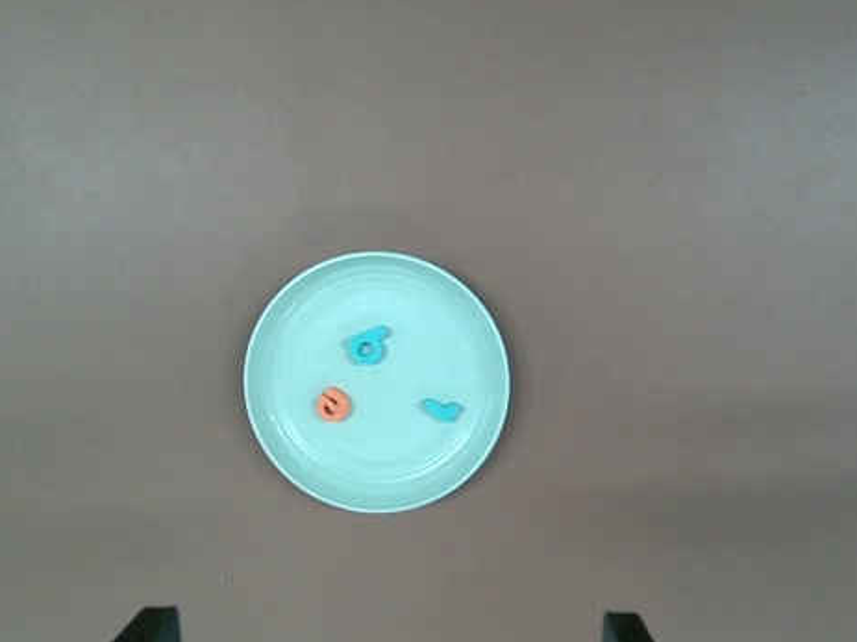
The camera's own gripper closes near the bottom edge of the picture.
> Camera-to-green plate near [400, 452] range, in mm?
564
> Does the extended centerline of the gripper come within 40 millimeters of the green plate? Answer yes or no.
no
